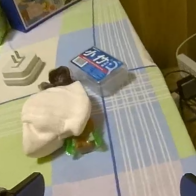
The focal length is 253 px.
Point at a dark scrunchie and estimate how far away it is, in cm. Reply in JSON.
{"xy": [59, 77], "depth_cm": 36.7}
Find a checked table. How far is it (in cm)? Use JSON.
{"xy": [146, 153], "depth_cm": 28.6}
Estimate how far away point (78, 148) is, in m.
0.294
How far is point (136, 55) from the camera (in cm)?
41.6
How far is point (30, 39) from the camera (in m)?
0.535
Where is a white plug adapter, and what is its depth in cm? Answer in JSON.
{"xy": [22, 68], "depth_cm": 40.9}
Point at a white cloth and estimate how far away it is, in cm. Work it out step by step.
Pixel: (54, 119)
Endpoints: (22, 133), (89, 100)
Size in the image = √((89 − 22)² + (133 − 100)²) = 75 px
Actual size ≈ 9.2 cm
Distance from the camera = focal length × actual size / size in the image = 253 × 9.2 / 75 = 31.0 cm
